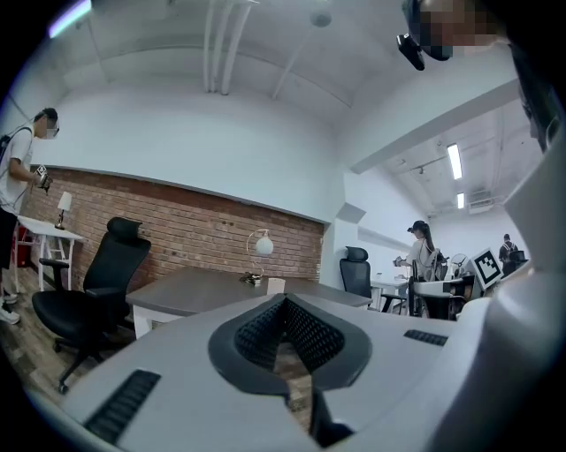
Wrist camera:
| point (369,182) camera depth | 2.06 m |
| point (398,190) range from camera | 2.65 m |
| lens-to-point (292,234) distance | 1.47 m |
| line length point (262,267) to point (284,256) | 0.26 m |
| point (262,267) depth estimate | 1.27 m |
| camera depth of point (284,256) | 1.39 m |
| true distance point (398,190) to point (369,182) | 1.46 m |
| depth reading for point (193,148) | 1.04 m |
